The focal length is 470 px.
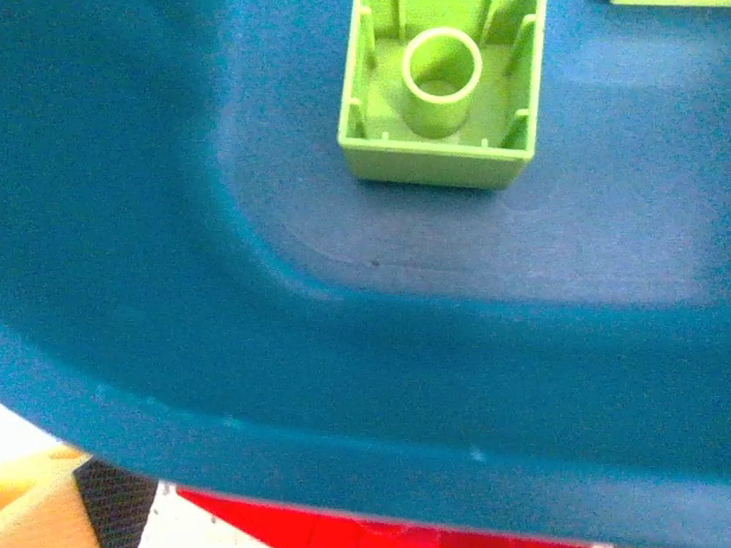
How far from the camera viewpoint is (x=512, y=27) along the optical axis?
0.287 feet

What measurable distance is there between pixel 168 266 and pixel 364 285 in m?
0.040

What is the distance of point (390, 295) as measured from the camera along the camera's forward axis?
0.323ft

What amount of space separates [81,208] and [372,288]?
0.181 ft

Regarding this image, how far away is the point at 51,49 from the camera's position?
6.6cm

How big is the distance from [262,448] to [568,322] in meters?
0.073

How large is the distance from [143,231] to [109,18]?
36mm

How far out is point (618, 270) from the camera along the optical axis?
95 mm

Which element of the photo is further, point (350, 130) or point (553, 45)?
point (553, 45)

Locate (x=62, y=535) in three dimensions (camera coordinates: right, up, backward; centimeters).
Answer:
(-4.3, -3.7, -6.5)

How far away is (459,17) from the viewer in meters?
0.086

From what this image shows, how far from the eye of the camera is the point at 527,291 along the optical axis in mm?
97

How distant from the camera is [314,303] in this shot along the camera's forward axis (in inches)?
3.78

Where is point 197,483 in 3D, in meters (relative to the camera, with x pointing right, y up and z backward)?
(-0.014, -0.018, -0.039)

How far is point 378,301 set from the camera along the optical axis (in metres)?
0.097

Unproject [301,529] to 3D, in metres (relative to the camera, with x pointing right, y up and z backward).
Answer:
(-0.011, -0.043, -0.077)

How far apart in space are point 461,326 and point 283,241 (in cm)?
4.2

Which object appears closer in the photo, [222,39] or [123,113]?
[123,113]

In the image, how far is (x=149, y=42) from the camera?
0.087 metres

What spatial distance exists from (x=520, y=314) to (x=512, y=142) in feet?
0.113
